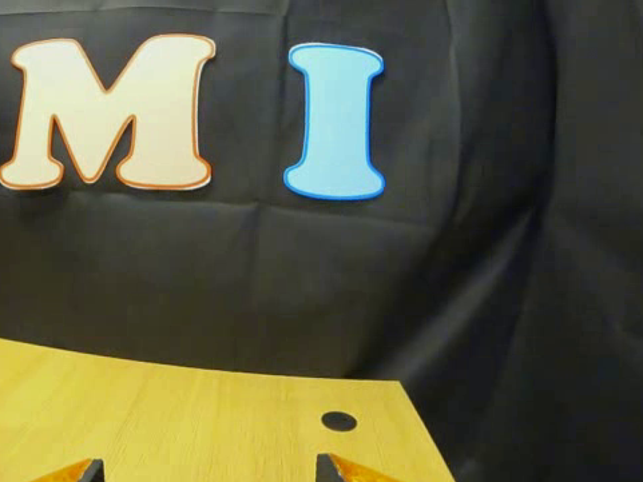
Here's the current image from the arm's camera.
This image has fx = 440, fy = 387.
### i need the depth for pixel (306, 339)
75.1 cm

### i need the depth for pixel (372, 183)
70.5 cm

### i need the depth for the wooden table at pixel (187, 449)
49.6 cm

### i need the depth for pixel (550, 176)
78.3 cm

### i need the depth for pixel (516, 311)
81.2 cm

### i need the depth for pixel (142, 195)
64.7 cm

